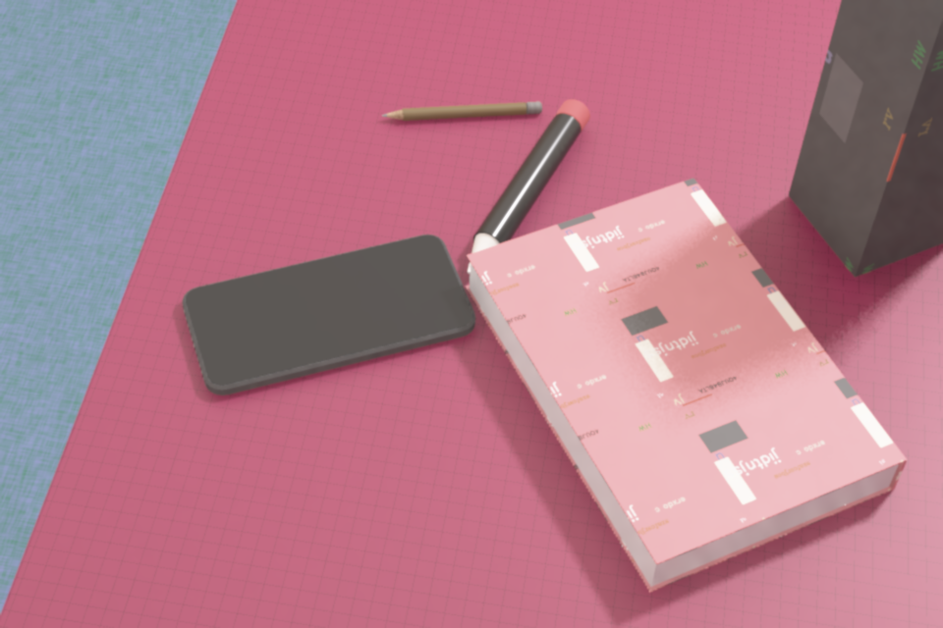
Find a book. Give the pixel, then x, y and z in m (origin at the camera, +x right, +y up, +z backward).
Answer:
(680,382), at (0.108, -0.035, -0.839)

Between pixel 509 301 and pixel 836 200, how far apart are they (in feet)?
0.653

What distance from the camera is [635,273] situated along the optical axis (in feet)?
2.902

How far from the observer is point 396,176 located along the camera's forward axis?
0.962 meters

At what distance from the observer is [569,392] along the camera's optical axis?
83.3cm

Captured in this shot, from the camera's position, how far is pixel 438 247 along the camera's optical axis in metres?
0.917

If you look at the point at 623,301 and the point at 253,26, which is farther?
the point at 253,26

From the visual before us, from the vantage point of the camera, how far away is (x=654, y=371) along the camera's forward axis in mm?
843

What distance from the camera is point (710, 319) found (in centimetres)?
86.6

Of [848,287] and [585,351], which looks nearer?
[585,351]

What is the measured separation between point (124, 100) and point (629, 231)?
1.198 metres

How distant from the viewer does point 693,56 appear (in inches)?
40.76

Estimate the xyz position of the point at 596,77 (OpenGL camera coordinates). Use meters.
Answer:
(0.079, 0.149, -1.021)

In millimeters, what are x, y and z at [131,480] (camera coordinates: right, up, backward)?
(-173, -84, -824)

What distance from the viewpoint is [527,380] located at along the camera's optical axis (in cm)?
86.6

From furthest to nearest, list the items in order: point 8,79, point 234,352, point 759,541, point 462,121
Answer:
1. point 8,79
2. point 462,121
3. point 234,352
4. point 759,541

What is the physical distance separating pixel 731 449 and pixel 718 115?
26.9 cm

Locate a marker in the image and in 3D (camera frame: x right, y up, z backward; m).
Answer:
(532, 176), at (0.036, 0.080, -0.940)
